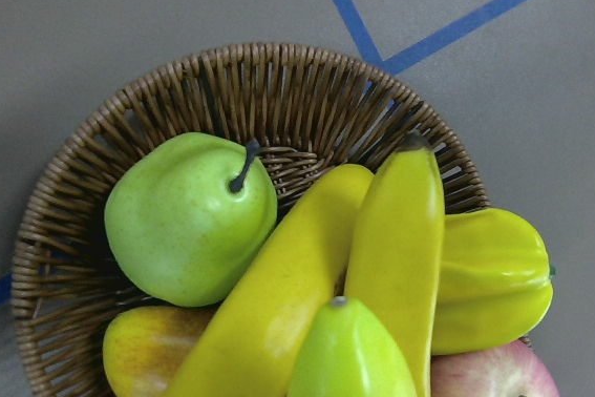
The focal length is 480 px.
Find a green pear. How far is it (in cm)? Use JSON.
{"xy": [191, 213], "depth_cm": 17.5}
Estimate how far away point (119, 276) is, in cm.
23.9
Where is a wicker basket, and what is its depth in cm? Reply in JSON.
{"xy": [321, 109], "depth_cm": 24.7}
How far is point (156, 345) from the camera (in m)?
0.20
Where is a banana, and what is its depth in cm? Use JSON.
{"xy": [226, 392], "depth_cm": 16.8}
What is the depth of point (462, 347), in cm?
21.4
